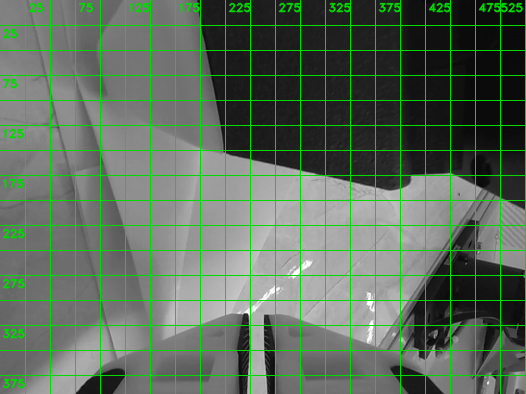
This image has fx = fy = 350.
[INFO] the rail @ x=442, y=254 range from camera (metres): 0.375
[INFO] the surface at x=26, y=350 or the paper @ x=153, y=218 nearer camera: surface at x=26, y=350
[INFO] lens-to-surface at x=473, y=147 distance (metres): 0.069
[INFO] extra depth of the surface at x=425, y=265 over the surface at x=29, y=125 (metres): 0.257
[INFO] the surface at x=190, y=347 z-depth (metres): 0.070
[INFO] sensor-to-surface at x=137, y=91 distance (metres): 0.072
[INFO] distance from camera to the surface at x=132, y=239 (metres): 0.101
